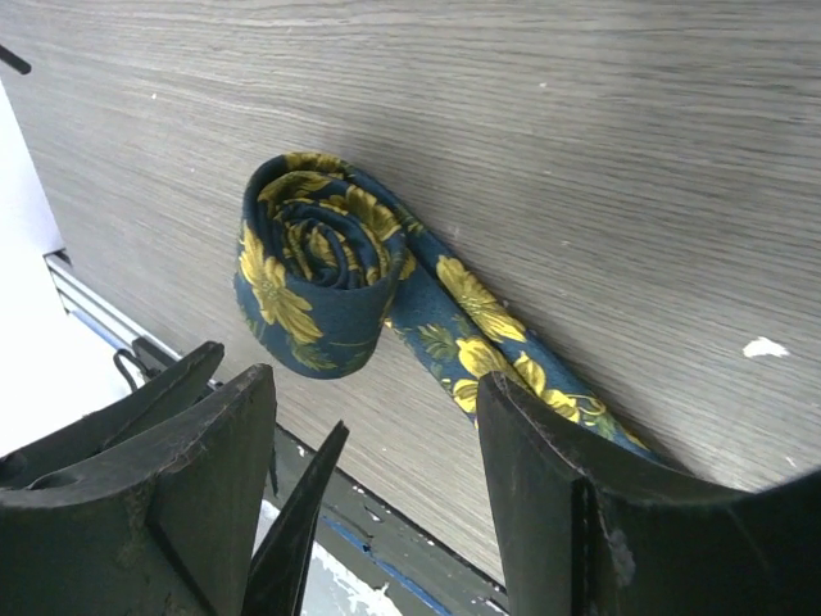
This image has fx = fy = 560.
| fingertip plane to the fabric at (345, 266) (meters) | 0.062 |
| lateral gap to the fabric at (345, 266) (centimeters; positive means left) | +1.1 |
